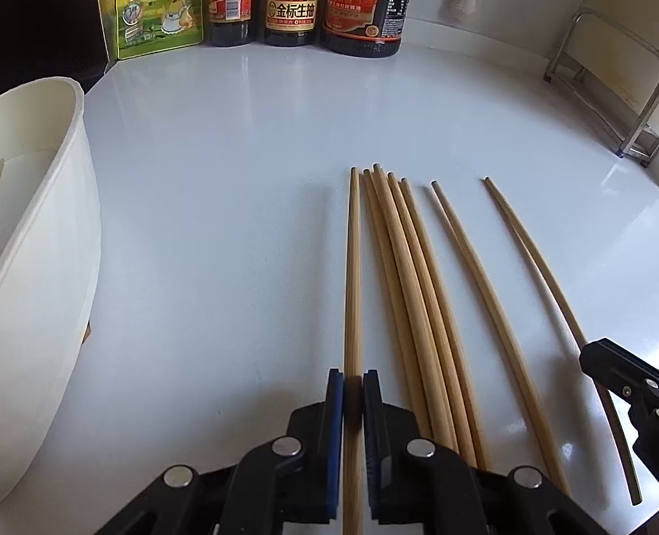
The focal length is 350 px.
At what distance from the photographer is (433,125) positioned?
27.0cm

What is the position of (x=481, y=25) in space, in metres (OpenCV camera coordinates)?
(0.218, -0.371, 0.390)

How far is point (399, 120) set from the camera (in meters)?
0.269

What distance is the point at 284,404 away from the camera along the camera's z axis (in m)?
0.134

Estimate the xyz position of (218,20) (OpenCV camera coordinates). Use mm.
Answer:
(-137, -298, 324)

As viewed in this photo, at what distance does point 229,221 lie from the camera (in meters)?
0.188

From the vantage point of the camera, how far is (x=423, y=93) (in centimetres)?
30.9

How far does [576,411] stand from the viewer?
13.6 cm

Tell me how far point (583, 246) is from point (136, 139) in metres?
0.354

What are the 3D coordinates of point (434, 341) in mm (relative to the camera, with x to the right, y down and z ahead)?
(48, 33, 150)

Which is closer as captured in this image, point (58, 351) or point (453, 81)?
point (58, 351)

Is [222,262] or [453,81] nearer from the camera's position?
[222,262]

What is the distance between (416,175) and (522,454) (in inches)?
7.21

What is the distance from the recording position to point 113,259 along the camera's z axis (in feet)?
0.551

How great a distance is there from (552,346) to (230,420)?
16.7 cm

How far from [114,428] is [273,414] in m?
0.073

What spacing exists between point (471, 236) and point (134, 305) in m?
0.193

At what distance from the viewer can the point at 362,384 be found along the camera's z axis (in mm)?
124

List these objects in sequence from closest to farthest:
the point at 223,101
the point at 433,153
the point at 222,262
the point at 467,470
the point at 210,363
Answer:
the point at 467,470
the point at 210,363
the point at 222,262
the point at 433,153
the point at 223,101

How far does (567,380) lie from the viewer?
147 millimetres

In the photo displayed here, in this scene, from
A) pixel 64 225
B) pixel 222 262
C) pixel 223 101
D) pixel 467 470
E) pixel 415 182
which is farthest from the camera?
pixel 223 101

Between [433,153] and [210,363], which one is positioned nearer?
[210,363]

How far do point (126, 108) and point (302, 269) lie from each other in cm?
25.3
